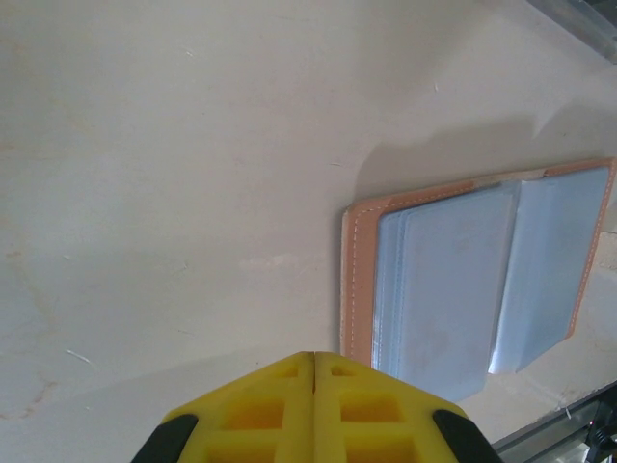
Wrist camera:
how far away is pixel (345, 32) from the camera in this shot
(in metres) About 0.102 metres
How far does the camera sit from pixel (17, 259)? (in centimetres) About 8.2 centimetres
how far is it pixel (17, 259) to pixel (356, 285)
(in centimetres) About 9.0 centimetres
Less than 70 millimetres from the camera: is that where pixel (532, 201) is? No
